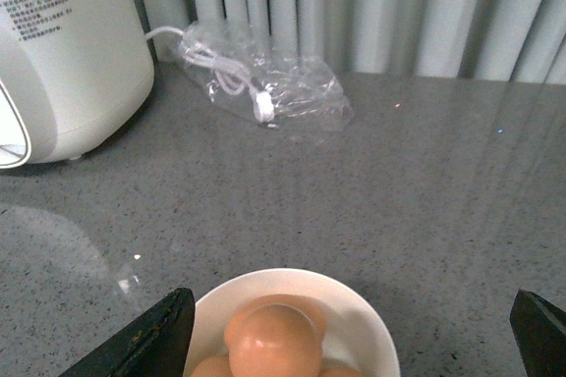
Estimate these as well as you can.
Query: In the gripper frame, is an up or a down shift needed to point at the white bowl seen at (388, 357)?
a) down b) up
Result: a)
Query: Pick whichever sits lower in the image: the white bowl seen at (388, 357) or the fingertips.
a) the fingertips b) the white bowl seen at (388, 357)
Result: b)
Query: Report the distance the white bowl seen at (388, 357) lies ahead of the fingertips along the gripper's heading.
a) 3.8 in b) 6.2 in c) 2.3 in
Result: c)
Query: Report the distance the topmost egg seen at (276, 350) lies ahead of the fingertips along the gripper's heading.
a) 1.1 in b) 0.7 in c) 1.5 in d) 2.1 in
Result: c)
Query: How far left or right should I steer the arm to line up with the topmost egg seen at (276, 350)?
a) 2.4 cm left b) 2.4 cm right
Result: a)
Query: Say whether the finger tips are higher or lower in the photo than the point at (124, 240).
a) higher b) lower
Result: b)
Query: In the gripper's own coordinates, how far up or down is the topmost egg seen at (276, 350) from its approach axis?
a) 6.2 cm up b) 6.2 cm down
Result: b)
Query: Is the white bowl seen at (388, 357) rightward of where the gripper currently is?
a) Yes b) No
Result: a)
